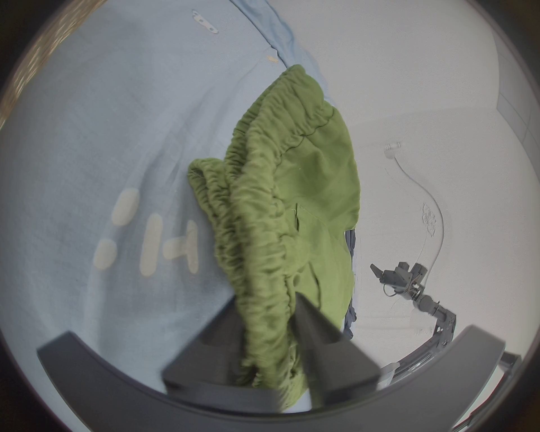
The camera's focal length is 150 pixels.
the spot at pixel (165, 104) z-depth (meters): 0.060
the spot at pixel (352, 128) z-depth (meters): 1.383
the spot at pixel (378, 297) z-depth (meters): 0.700
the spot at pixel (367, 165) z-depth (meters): 1.061
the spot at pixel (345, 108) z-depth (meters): 1.211
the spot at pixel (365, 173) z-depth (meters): 1.048
